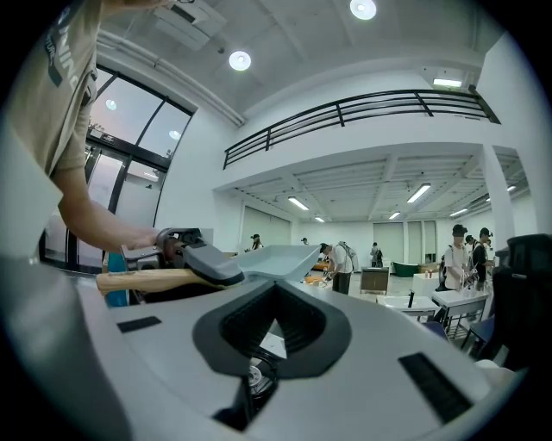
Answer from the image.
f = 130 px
From where the camera sits, does the point at <212, 189> lie nearer than the point at <183, 214>?
no
From where the camera sits, does the point at <373, 173> lie nearer than the point at <191, 160>?
yes
From where the camera sits, does the point at <263, 205> lie nearer than the point at <216, 186>?
no
How far is the point at <321, 173> from where the picture was taken, in meters? Digits only.
2.58
